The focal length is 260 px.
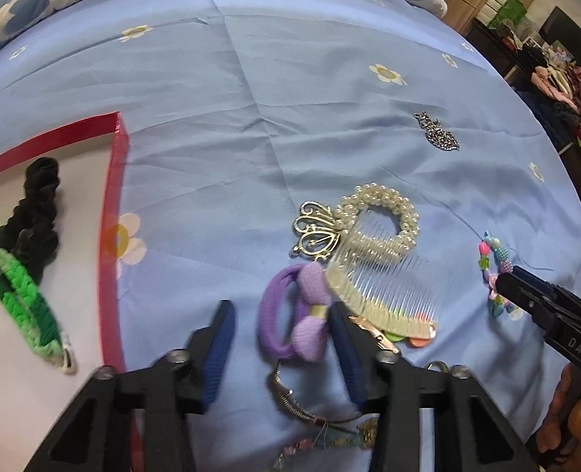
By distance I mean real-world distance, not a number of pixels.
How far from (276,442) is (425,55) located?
0.569 meters

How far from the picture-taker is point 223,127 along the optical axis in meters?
0.174

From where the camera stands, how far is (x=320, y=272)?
124 millimetres

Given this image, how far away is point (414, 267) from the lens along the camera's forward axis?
15.8 centimetres

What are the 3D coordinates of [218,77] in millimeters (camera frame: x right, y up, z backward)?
(-63, 143, -196)

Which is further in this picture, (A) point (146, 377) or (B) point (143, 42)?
(B) point (143, 42)

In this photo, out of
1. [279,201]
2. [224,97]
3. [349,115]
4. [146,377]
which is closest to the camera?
[146,377]

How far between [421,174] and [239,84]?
6.94 inches

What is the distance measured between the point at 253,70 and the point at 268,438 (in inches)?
11.00

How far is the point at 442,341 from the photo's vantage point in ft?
0.442

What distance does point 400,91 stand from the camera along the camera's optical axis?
25.4cm

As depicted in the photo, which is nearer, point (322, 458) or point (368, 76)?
point (322, 458)

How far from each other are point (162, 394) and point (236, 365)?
0.207ft

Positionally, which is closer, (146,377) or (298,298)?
(146,377)

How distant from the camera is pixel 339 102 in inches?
8.42

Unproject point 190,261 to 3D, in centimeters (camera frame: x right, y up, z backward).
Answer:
(-5.4, -1.4, -13.2)

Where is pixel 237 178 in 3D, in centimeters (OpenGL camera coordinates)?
(-3.3, 3.7, -16.0)

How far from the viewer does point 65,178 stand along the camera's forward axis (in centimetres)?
13.0

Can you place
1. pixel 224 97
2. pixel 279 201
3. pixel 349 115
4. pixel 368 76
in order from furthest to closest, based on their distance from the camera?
pixel 368 76 > pixel 349 115 > pixel 224 97 > pixel 279 201

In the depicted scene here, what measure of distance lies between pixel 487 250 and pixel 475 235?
18 mm

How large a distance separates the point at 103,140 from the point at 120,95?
0.198 ft

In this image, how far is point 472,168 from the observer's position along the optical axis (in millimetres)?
225

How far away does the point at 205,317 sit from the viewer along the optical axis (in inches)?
4.78
